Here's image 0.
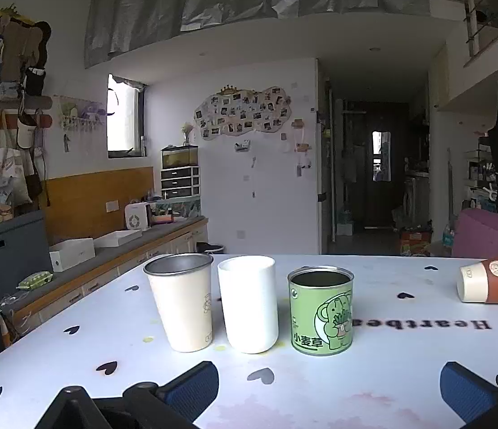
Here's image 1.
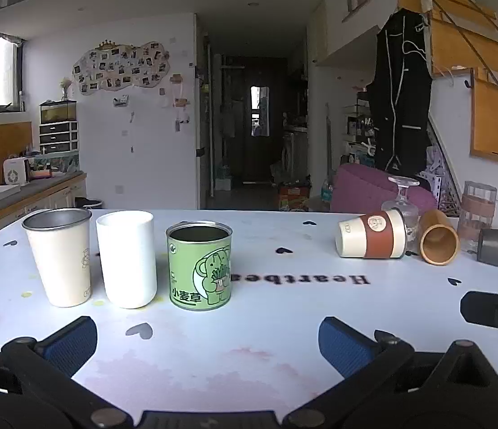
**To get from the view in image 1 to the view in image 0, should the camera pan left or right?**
left

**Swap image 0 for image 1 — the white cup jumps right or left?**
left

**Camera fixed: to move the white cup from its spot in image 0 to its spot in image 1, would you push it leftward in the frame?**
yes

